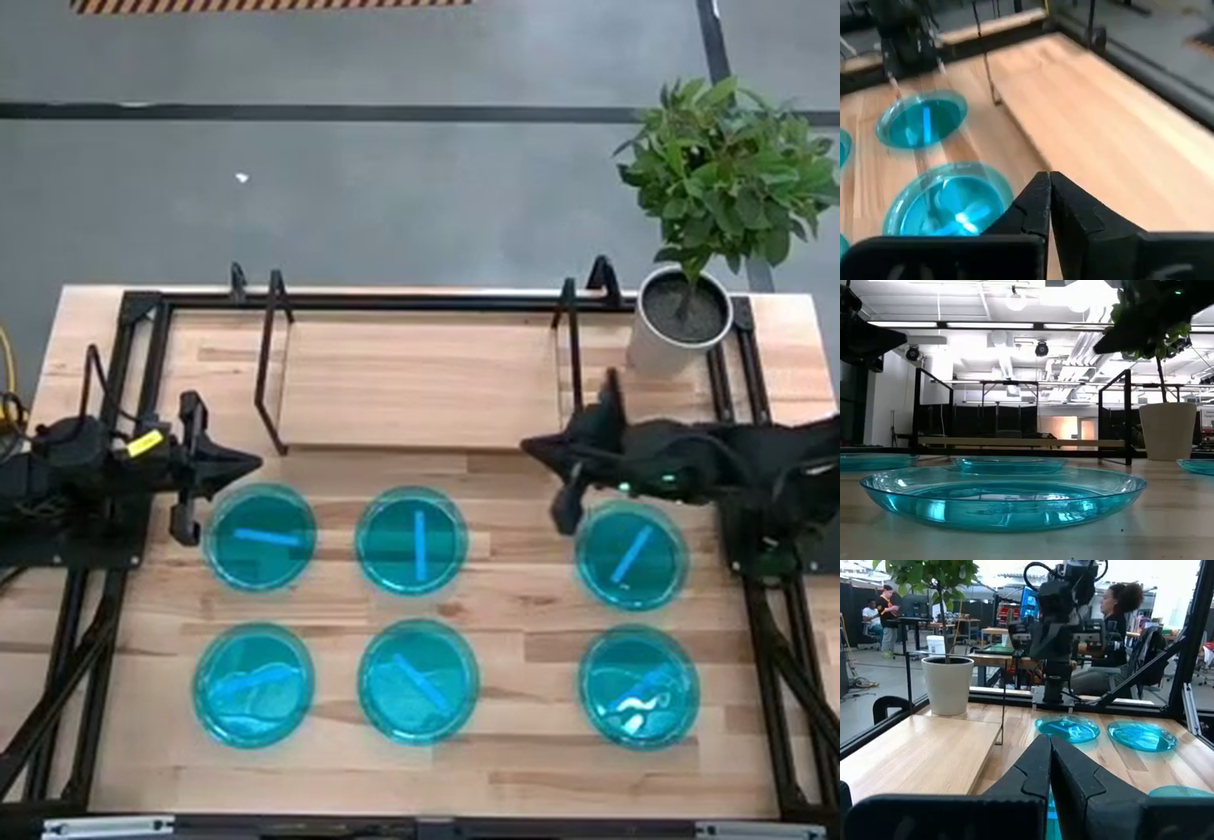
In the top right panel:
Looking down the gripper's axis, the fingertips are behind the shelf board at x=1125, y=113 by 25.7 centimeters.
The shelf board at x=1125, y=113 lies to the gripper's right.
